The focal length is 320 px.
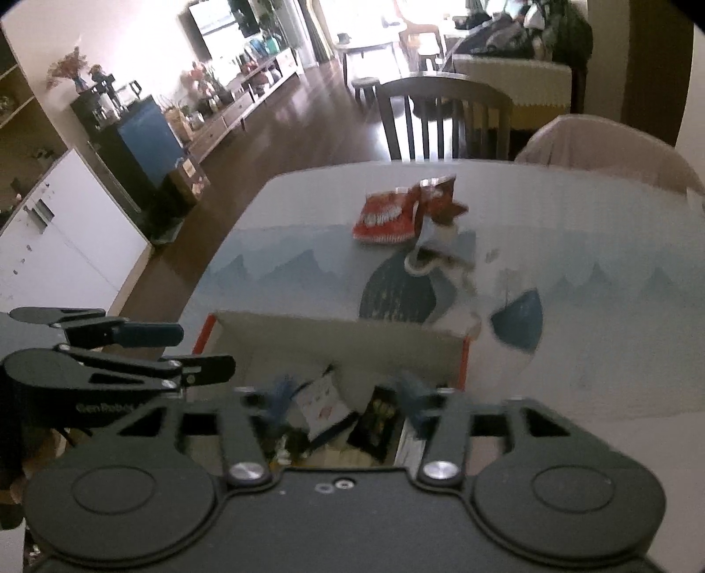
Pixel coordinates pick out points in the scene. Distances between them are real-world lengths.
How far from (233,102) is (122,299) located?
204.8 centimetres

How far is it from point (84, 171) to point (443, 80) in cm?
190.4

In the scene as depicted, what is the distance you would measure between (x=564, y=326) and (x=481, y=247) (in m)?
0.168

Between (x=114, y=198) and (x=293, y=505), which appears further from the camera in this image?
(x=114, y=198)

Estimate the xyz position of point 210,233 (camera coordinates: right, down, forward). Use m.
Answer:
(-0.868, -0.421, 1.943)

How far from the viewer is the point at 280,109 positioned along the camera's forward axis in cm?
300.0

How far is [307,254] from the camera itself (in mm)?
523

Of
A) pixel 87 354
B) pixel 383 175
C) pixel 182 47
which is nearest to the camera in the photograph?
pixel 87 354

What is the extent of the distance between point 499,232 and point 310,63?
4711mm

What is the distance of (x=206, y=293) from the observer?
1.746 ft

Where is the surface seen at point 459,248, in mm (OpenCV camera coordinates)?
(161, -73, 445)

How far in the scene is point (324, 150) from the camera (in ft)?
7.283

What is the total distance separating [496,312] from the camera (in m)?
0.386

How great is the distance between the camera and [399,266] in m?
0.464

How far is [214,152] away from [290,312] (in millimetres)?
2876

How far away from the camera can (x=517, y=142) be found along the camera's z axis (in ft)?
5.530

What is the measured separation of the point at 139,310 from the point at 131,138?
1113 millimetres

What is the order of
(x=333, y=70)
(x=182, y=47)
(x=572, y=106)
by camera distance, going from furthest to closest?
(x=333, y=70)
(x=182, y=47)
(x=572, y=106)

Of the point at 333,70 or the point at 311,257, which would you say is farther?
the point at 333,70

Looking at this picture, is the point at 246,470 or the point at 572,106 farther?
the point at 572,106

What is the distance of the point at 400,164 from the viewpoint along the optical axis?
0.606 metres

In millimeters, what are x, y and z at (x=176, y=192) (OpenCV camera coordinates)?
(-1239, -780, 2070)

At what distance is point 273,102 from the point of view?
3212 millimetres
